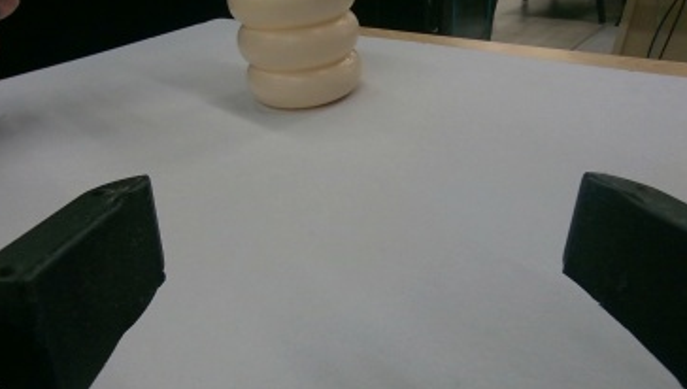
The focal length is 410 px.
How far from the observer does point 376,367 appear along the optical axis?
14.9 centimetres

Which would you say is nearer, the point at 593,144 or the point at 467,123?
the point at 593,144

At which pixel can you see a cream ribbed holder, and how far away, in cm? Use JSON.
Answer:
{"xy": [295, 36], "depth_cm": 30.8}

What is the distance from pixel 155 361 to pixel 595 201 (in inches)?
6.27

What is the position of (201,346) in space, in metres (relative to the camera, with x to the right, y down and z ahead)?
(-0.057, 0.061, 0.162)

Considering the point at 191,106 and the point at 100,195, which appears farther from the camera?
the point at 191,106

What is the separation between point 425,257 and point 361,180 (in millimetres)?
74

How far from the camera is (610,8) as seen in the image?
304.4 centimetres

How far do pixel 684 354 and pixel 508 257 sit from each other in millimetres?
120

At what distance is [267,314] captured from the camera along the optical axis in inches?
6.80

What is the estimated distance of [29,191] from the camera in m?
0.28

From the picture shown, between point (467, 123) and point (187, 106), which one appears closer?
point (467, 123)

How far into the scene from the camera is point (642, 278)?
0.07 meters

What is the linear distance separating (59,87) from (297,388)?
18.72 inches

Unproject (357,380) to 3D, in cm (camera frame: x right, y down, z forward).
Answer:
(0.5, 6.6, 14.5)

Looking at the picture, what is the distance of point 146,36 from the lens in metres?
0.81

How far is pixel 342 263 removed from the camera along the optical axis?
0.636 ft

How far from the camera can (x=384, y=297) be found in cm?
17.5
